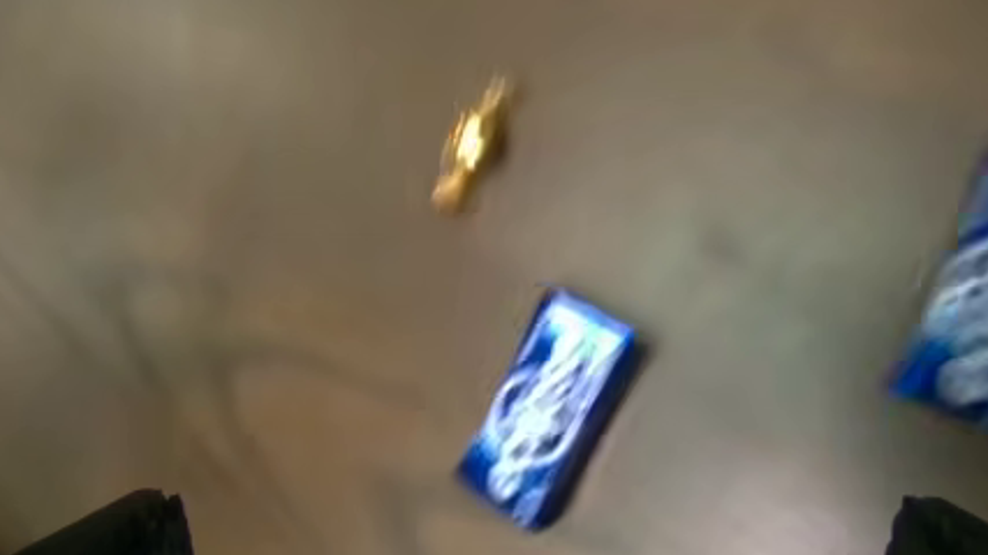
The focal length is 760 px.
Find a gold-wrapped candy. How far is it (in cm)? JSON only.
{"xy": [475, 139], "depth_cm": 29.0}
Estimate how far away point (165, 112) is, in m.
0.382
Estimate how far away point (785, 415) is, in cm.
24.6
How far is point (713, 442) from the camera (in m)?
0.255
